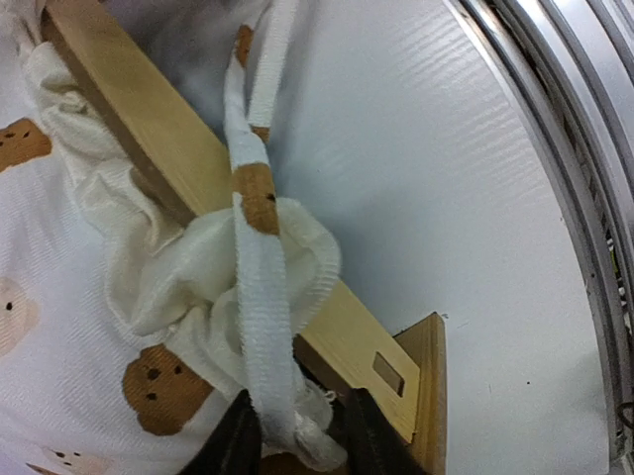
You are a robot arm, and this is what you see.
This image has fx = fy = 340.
- I want to know how far the spot at pixel (203,189) is from the camera. Roughly is fine.
- It's roughly 12 cm from the lens.
- For this photo, is the spot at pixel (311,353) or the spot at pixel (245,64) closer to the camera?
- Going with the spot at pixel (311,353).
- What's the distance from my viewpoint to the spot at pixel (358,462)? Roughly is fine.
- 7 cm or so.
- distance the spot at pixel (203,189) and the spot at pixel (358,462)
Roughly is fine.
- approx 11 cm
- what is distance of the spot at pixel (105,398) to the camera
Roughly is fine.
- I'd say 10 cm.
- The spot at pixel (422,217) — depth? Roughly is fine.
- Around 19 cm.
- Tell me how far into the scene the spot at pixel (128,113) sits, measured from the camera. Roughly is fine.
- About 12 cm from the camera.
